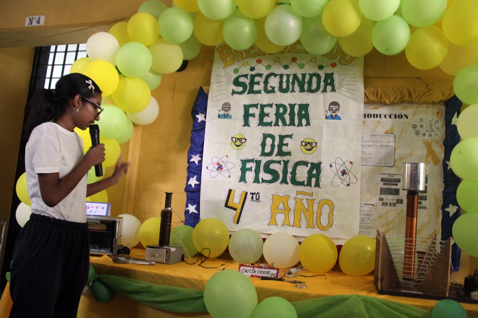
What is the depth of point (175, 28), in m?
2.492
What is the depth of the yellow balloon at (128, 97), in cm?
254.7
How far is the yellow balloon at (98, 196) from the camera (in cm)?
278.5
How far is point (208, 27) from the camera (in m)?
2.557
